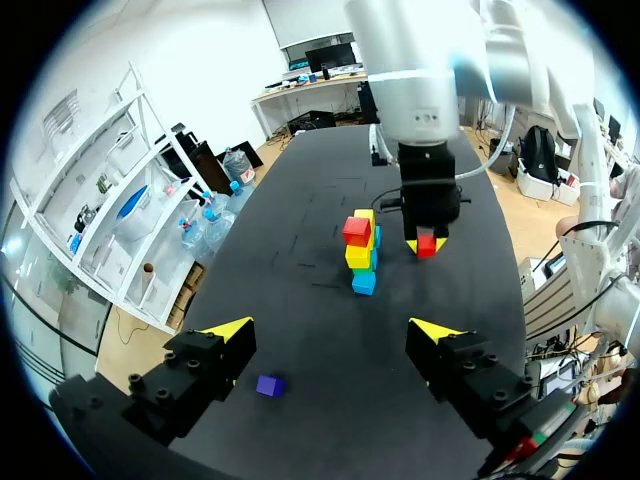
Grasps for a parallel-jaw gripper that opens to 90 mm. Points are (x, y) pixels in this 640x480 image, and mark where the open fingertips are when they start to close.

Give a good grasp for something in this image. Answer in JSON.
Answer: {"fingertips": [[271, 400], [275, 371]]}

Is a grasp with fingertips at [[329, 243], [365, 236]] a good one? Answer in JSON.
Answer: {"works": false, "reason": "finger_hits_object"}

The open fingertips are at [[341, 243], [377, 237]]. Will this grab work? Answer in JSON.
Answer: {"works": true}

